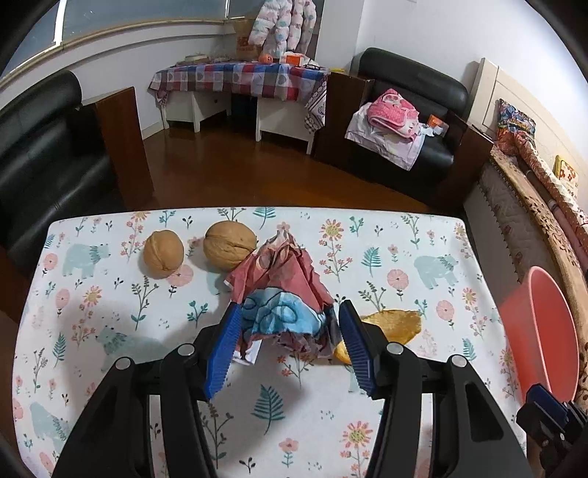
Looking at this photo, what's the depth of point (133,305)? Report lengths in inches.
5

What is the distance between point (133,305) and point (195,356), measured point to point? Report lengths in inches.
4

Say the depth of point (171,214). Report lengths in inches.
7

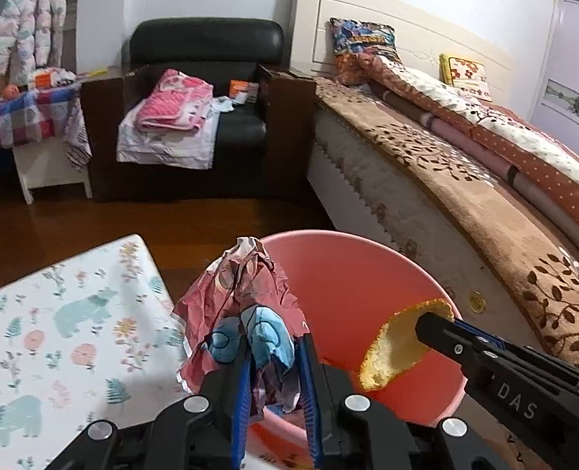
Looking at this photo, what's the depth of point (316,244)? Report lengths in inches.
13

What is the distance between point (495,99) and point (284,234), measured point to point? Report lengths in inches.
97

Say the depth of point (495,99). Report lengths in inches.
74

